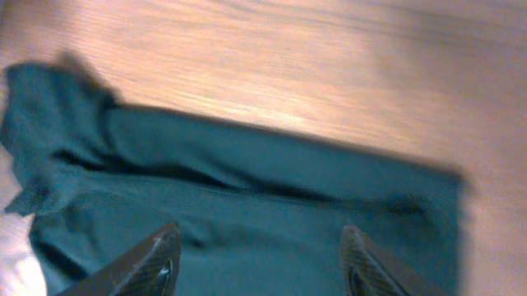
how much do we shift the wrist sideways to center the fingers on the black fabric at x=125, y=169 17.0 cm left
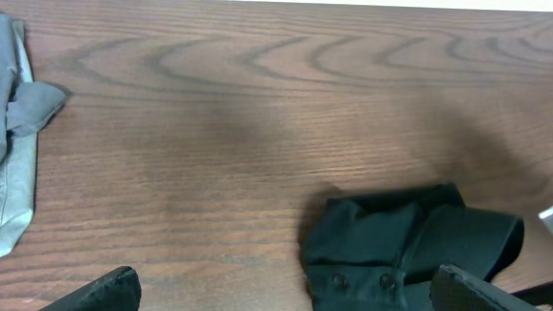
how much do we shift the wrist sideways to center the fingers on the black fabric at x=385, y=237 10.1 cm right
